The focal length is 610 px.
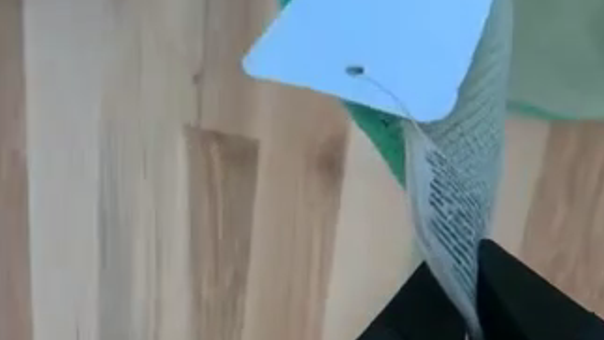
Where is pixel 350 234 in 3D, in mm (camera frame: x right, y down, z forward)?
(24, 31, 294)

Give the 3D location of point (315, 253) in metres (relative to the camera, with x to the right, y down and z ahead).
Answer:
(0.008, 0.041, 0.304)

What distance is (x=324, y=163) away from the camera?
28.8cm

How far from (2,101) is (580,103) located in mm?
292

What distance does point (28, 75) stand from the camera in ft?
1.104

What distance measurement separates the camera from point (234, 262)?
1.058ft

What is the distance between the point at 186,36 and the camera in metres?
0.297

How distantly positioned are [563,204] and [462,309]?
0.647ft

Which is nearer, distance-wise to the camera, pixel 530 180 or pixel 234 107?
pixel 530 180

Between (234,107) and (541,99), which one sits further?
(234,107)

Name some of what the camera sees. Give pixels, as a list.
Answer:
- white tag [371,27]

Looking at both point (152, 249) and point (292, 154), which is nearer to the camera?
point (292, 154)

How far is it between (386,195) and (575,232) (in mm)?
87

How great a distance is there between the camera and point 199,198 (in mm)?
320

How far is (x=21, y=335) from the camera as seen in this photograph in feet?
1.290

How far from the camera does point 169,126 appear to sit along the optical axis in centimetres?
31.4

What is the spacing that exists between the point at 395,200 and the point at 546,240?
0.234 ft

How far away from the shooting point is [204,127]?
307 millimetres
